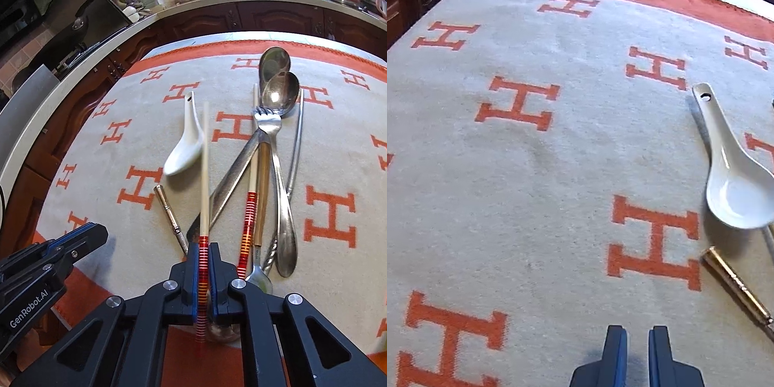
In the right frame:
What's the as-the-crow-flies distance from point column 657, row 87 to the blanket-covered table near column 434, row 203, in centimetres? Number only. 16.6
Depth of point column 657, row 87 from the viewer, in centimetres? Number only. 23.8
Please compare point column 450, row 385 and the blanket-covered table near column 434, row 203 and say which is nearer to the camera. point column 450, row 385
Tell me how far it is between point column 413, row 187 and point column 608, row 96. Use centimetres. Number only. 13.3
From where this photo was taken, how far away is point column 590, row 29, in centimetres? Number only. 27.7
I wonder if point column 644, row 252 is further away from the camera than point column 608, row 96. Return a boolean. False
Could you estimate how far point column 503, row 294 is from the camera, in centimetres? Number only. 14.5
